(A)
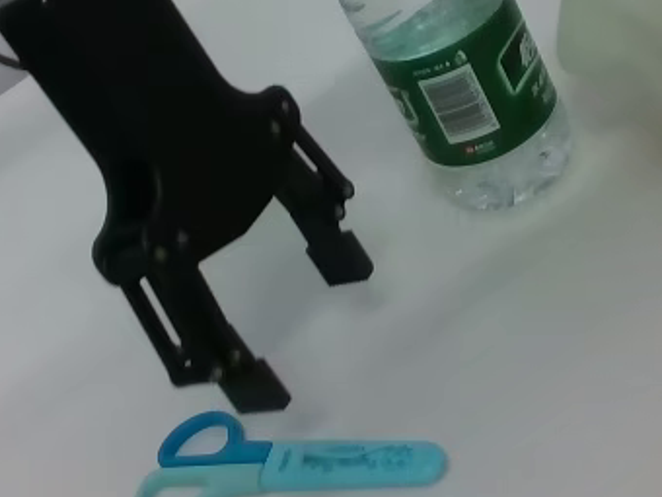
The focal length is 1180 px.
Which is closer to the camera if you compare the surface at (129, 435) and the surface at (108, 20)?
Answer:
surface at (108, 20)
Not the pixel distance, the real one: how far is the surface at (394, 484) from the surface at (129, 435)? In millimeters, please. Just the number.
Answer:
134
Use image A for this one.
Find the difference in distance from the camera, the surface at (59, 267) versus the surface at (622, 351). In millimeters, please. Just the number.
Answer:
217
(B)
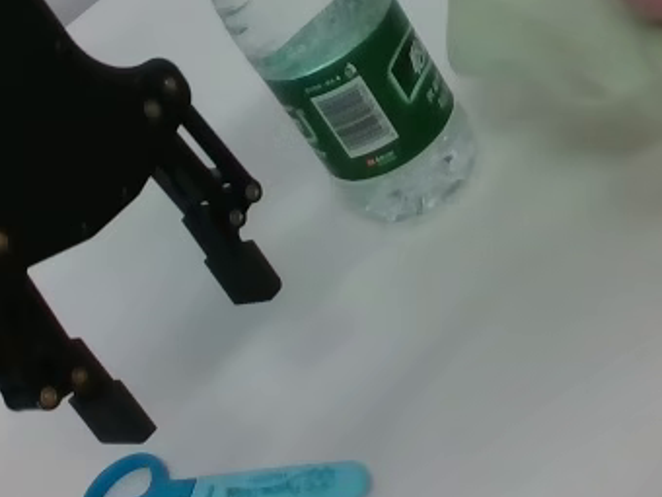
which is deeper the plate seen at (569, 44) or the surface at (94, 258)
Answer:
surface at (94, 258)
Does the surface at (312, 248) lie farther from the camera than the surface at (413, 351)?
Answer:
Yes
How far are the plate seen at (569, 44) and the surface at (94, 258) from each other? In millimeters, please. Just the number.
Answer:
254
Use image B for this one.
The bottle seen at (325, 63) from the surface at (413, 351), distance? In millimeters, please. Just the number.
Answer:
107
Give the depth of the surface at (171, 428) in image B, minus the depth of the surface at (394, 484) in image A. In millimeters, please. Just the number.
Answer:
65
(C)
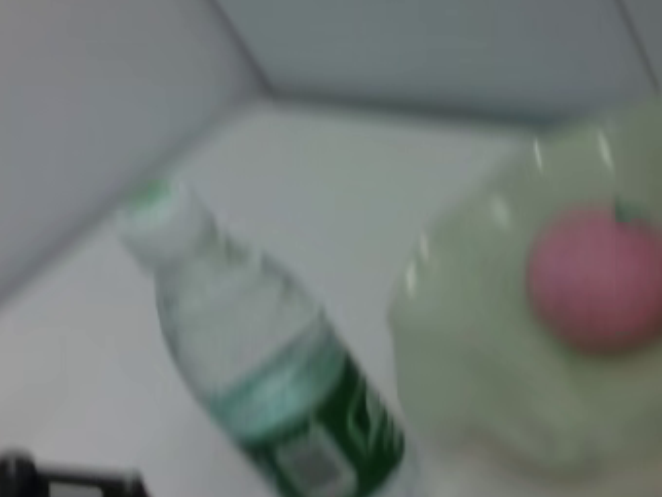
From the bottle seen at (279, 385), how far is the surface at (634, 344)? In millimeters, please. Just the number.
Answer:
156
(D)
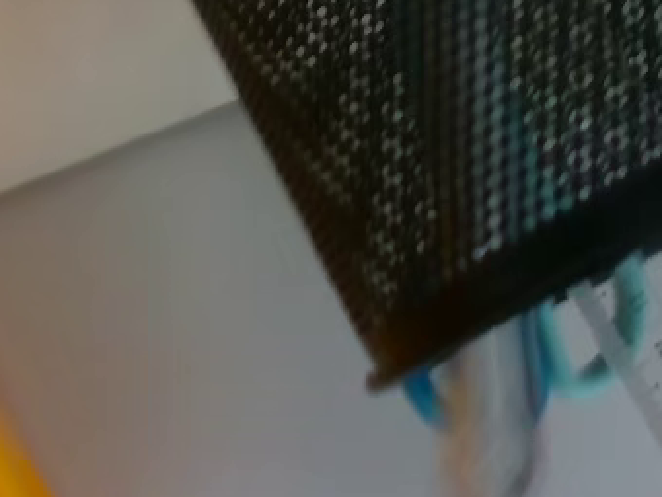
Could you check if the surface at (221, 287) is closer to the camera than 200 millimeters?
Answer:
No
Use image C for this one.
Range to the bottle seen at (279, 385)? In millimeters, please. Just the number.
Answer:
440
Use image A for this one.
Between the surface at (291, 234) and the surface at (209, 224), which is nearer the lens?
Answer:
surface at (209, 224)
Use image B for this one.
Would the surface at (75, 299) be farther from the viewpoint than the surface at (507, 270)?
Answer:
Yes
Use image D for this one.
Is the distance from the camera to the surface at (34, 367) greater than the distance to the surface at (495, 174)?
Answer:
Yes
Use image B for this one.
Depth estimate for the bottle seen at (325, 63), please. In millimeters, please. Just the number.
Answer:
420
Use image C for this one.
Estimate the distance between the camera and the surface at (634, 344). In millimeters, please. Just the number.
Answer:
495
